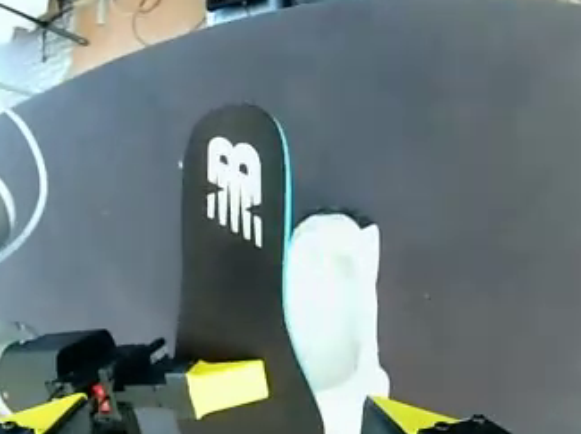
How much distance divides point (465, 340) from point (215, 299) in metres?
0.318

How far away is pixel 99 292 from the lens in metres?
0.515

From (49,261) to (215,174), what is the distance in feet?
1.708

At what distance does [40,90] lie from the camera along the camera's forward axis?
1610mm

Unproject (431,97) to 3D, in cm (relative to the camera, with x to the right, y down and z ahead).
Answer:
(16.8, -14.1, 40.7)

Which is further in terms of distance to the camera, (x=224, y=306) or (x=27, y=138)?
(x=27, y=138)

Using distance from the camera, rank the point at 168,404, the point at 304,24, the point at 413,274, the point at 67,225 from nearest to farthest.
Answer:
the point at 168,404
the point at 413,274
the point at 304,24
the point at 67,225

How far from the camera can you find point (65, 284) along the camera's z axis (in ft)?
1.758

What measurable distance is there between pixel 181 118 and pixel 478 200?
388mm

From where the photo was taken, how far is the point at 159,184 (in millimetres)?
494

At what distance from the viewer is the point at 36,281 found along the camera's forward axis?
1.832 feet

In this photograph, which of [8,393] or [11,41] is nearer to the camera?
[8,393]

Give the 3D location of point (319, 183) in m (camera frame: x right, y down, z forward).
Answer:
(0.033, -0.039, 0.437)

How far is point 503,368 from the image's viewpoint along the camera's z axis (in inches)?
14.31

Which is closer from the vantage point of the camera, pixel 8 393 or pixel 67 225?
pixel 8 393

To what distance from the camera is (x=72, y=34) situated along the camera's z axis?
1.512m

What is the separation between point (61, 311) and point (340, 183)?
49.2 centimetres

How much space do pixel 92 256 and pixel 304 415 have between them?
0.465m

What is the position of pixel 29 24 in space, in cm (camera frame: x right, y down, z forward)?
(-130.1, -108.4, 145.7)

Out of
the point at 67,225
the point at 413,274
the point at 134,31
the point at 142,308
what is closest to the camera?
the point at 413,274

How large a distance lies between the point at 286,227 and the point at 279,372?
0.248ft

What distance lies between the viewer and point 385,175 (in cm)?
41.8

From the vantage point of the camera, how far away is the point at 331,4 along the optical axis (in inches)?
17.49
